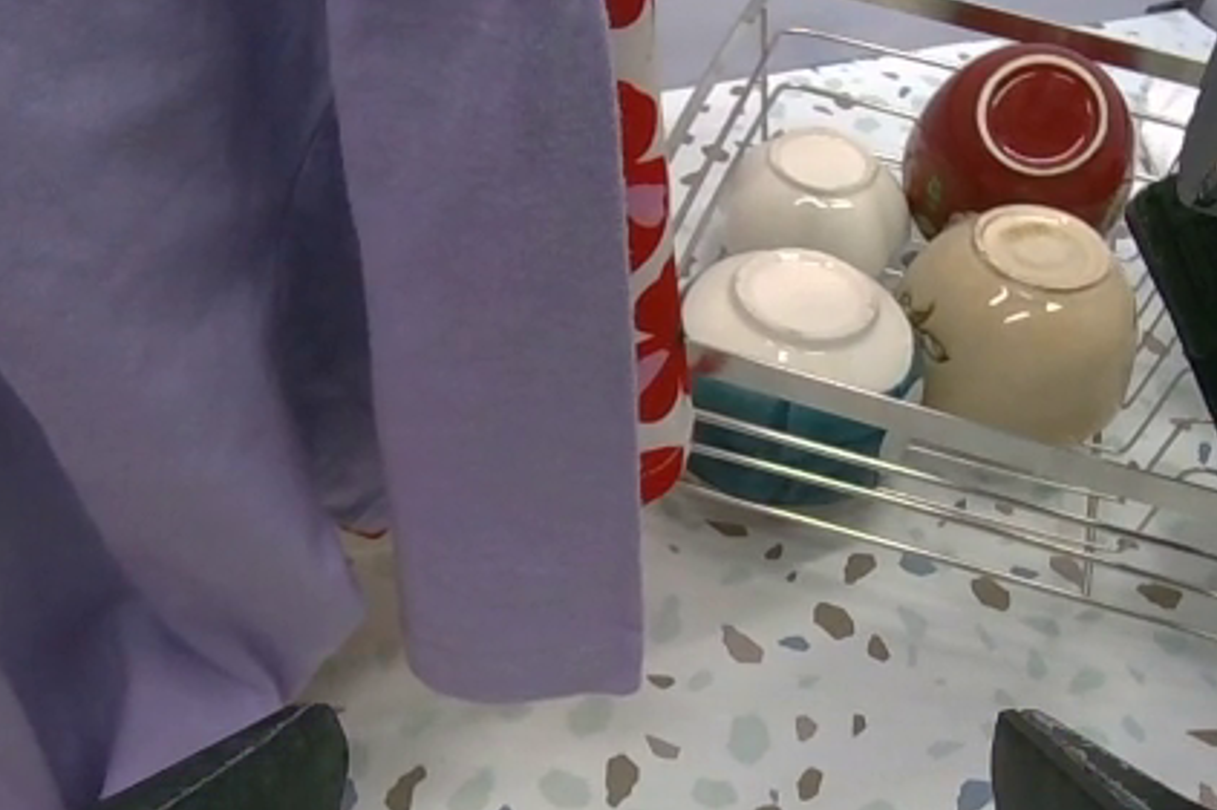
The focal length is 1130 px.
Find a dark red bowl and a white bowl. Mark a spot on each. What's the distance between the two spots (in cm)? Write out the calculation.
Dark red bowl: pixel (1033, 122), depth: about 51.5 cm
White bowl: pixel (808, 191), depth: about 52.7 cm
Difference in the image plane: about 10.7 cm
Depth difference = 52.7 - 51.5 = 1.2 cm
Total distance = sqrt(difference in the image plane^2 + depth difference^2) = sqrt(10.7^2 + 1.2^2) = 10.8 cm
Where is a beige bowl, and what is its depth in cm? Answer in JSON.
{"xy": [1019, 306], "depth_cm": 45.8}
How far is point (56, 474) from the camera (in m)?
0.255
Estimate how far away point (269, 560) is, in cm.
25.1
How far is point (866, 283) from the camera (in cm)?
44.6
